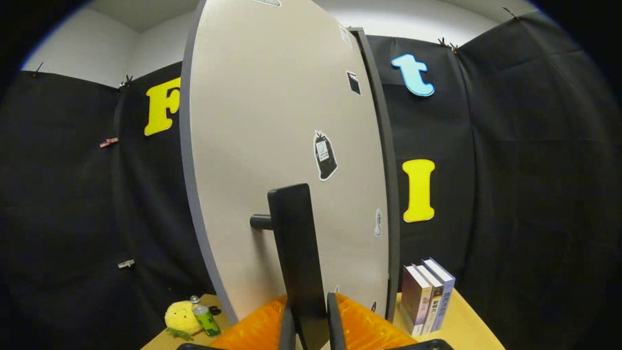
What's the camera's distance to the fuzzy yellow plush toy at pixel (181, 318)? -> ~48.8 cm
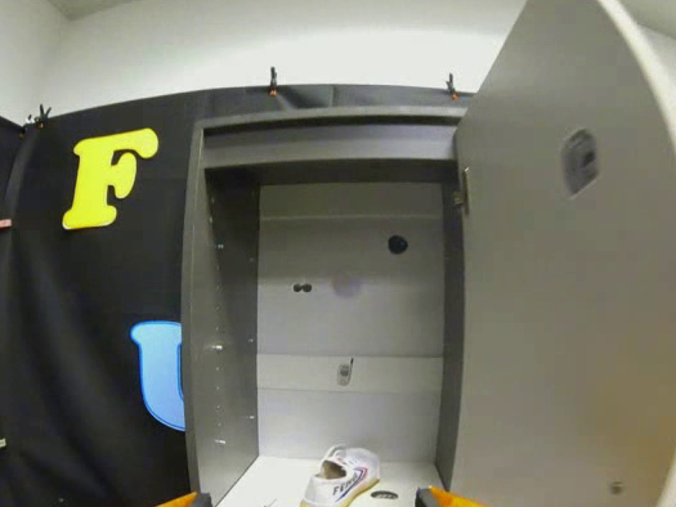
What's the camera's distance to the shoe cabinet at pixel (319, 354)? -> ~74.3 cm
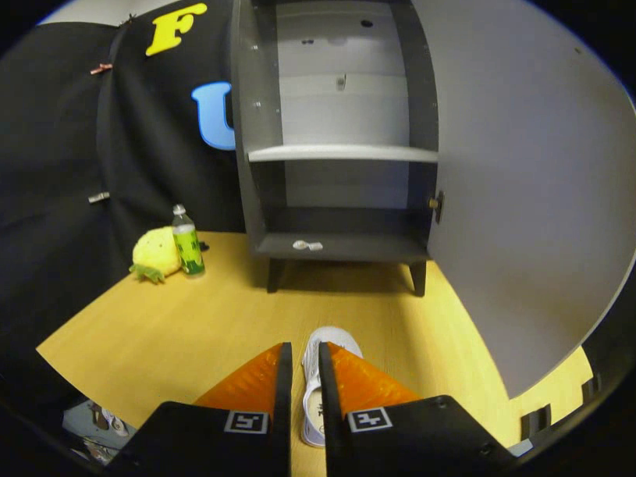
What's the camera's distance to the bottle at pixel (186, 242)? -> ~53.9 cm
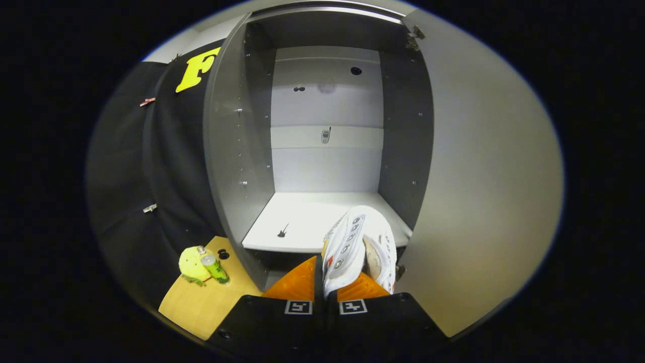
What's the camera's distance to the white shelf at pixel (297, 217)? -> ~36.7 cm
